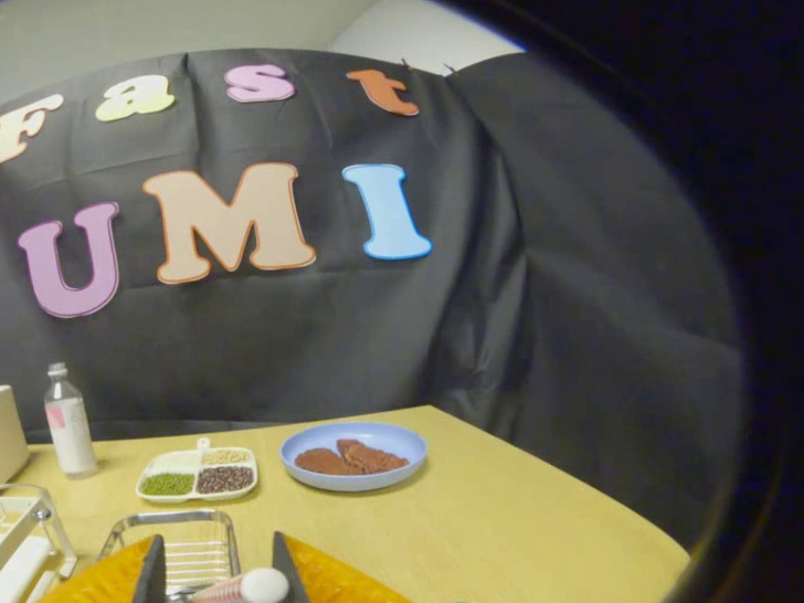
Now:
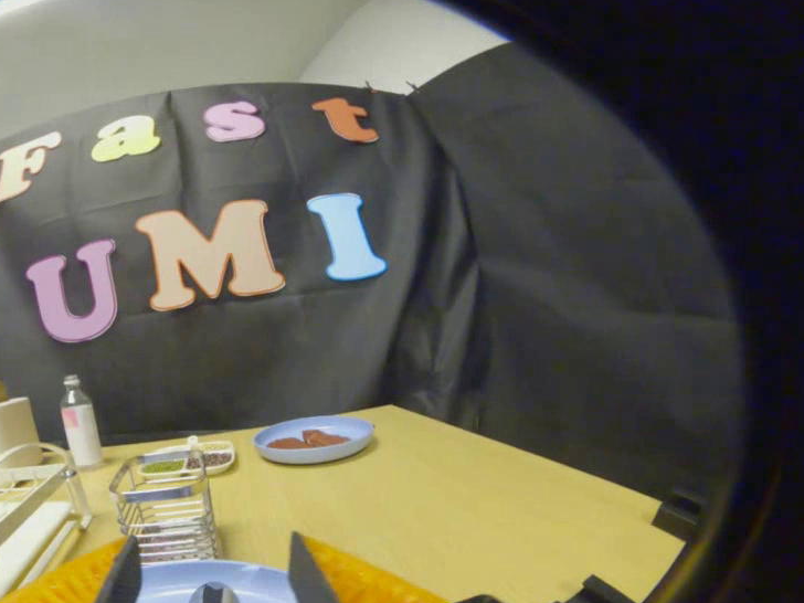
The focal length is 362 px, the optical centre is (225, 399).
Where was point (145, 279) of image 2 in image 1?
[152, 247]
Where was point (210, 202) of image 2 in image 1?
[231, 164]
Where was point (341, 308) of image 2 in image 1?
[379, 291]
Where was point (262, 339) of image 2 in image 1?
[286, 321]
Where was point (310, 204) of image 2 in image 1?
[346, 173]
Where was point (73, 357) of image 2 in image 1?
[67, 334]
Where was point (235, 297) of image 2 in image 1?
[257, 271]
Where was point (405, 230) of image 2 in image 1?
[451, 210]
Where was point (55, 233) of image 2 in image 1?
[52, 196]
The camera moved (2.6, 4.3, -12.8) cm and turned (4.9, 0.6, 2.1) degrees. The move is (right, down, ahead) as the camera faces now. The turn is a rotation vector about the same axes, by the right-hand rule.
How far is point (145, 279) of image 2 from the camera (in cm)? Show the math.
Same point in image 1: (152, 247)
Lens distortion: too large to triangulate
Depth ≈ 95.5 cm
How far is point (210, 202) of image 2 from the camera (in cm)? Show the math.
Same point in image 1: (231, 164)
Lens distortion: too large to triangulate
Depth ≈ 90.6 cm
